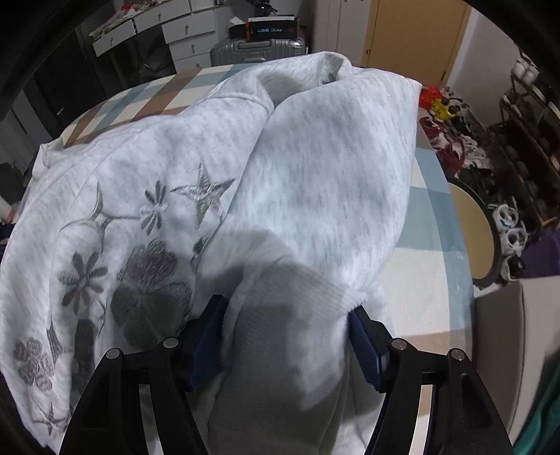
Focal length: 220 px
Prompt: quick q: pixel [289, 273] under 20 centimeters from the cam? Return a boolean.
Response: True

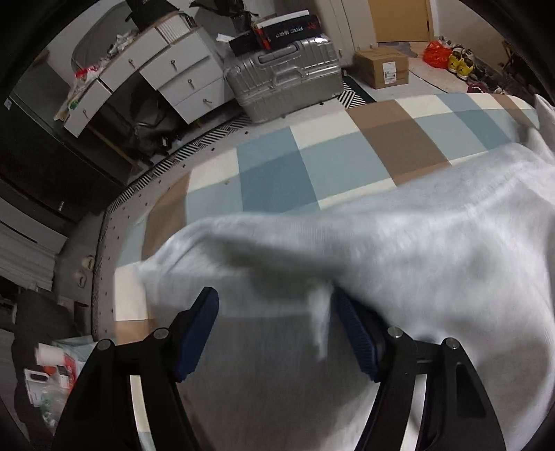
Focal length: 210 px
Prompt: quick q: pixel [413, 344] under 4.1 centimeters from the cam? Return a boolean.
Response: False

